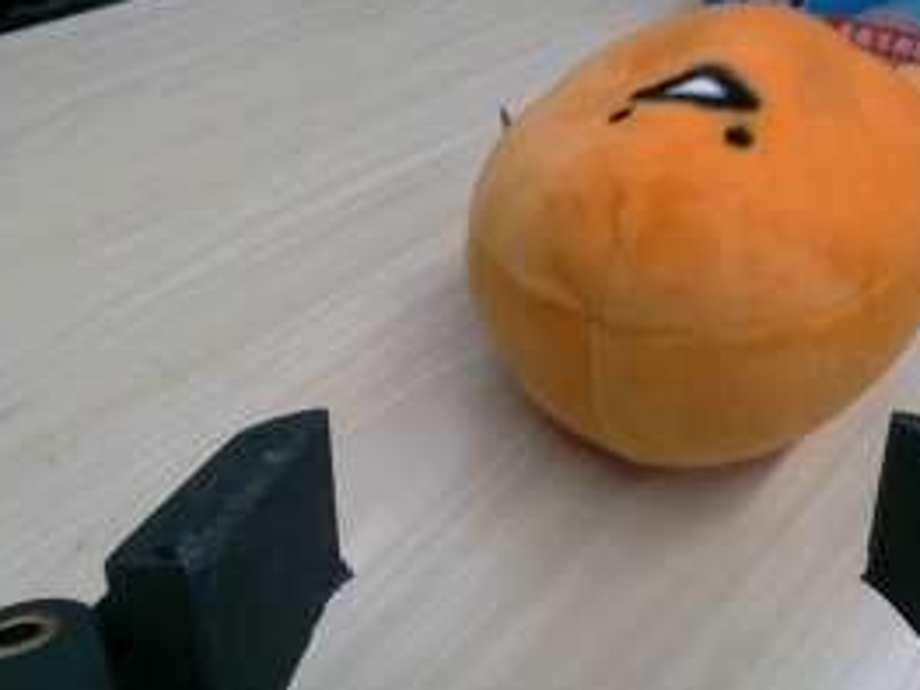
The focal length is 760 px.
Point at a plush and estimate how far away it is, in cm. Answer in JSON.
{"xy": [711, 232], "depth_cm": 15.1}
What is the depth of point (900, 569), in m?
0.095
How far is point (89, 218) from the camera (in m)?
0.292
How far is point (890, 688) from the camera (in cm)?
18.4
